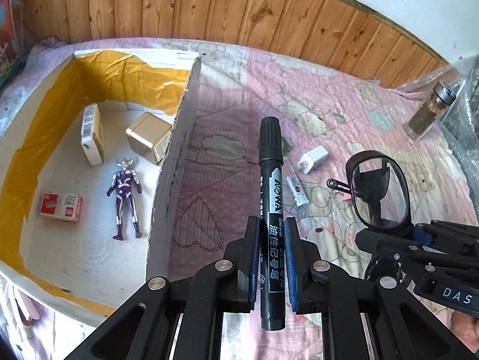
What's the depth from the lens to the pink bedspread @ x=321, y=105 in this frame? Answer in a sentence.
The range from the camera to the pink bedspread @ x=321, y=105 is 462 mm.
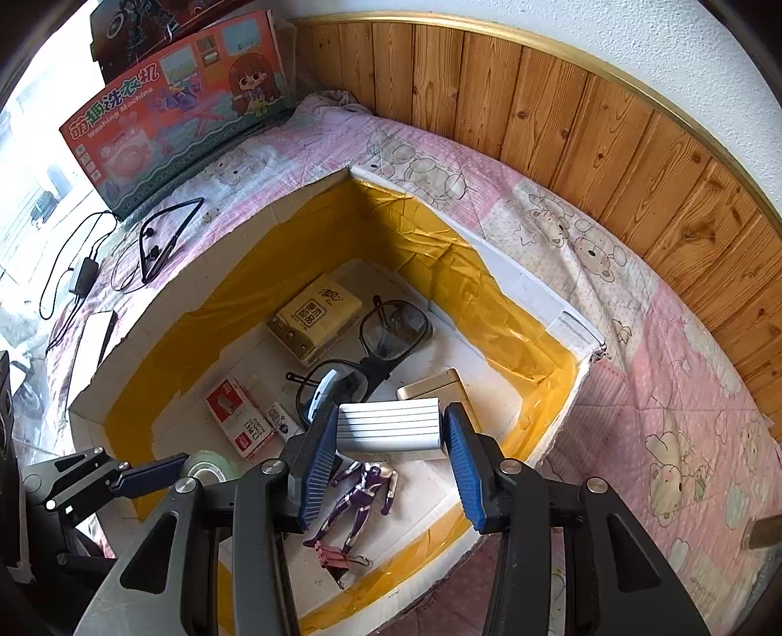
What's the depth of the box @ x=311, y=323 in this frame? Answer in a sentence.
The range from the camera to the box @ x=311, y=323 is 251 mm.
